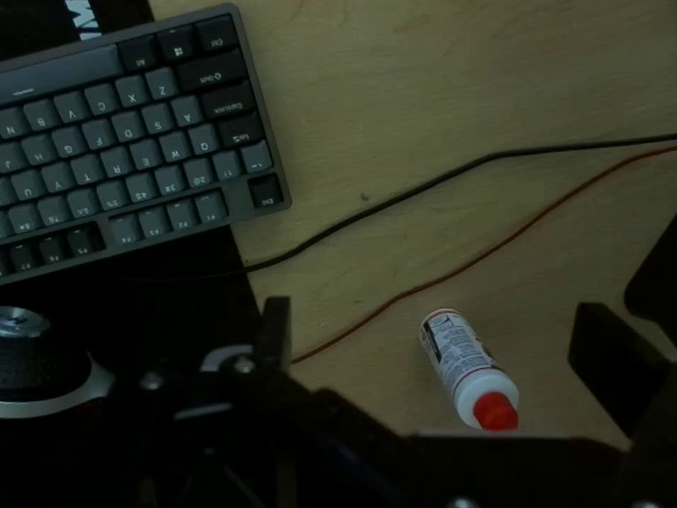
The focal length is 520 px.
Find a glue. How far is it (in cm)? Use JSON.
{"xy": [457, 354], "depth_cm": 35.6}
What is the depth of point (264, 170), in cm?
34.0
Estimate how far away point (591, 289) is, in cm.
42.8
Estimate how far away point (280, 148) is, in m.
0.364
